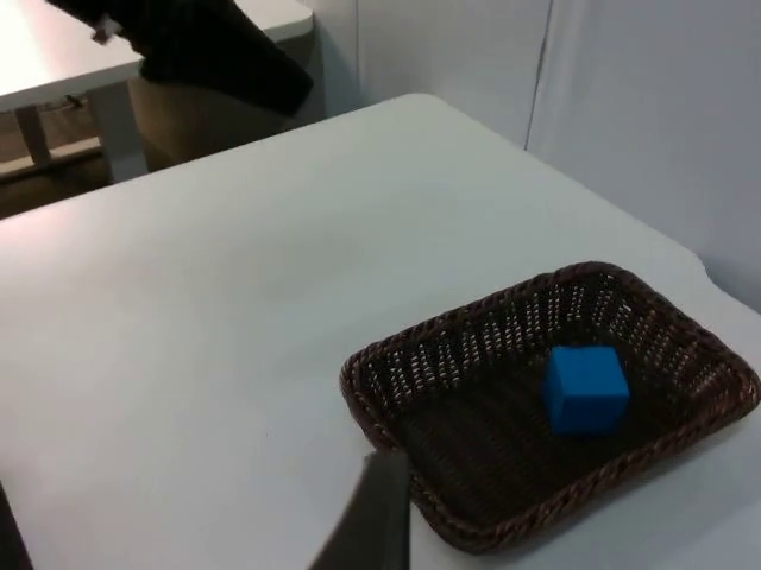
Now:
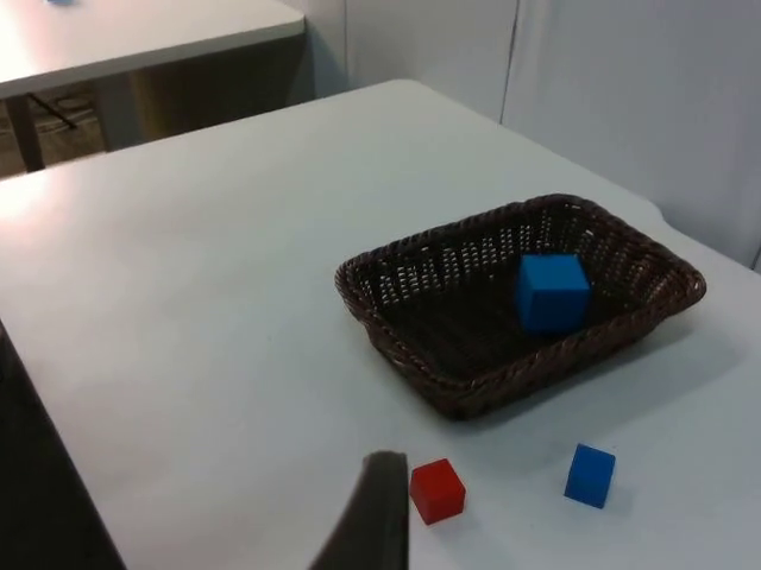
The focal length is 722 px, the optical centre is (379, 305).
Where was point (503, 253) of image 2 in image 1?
[529, 330]
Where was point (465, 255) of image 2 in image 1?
[486, 337]
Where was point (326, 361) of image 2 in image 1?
[330, 467]
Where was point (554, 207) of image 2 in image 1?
[587, 278]
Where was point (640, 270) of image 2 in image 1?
[685, 358]
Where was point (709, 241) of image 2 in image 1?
[758, 302]
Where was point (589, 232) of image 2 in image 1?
[626, 307]
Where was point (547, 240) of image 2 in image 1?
[579, 312]
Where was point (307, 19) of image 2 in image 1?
[316, 17]
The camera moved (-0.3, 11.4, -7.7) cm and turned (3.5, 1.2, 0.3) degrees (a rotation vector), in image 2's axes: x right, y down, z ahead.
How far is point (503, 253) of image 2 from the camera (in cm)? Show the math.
In image 1: (529, 330)
Lens distortion: small
Without the rotation = (529, 330) rotated by (-3.5, -1.2, -0.3) degrees = (514, 373)
Parallax in y = 373 − 253 = 120 px
Pixels from centre = 373 − 305 = 68 px
Depth = (focal length × move down − pixels from centre × move ahead) ÷ parallax = (722 × 11.4 − 68 × (-7.7)) ÷ 120 = (8230.8 − (-523.6)) ÷ 120 = 8754.4 ÷ 120 = 73.0 cm
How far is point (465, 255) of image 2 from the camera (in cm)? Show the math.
In image 1: (486, 337)
Lens distortion: small
Without the rotation = (486, 337) rotated by (-3.5, -1.2, -0.3) degrees = (471, 381)
Parallax in y = 381 − 255 = 126 px
Pixels from centre = 381 − 305 = 76 px
Depth = (focal length × move down − pixels from centre × move ahead) ÷ parallax = (722 × 11.4 − 76 × (-7.7)) ÷ 126 = (8230.8 − (-585.2)) ÷ 126 = 8816 ÷ 126 = 70.0 cm
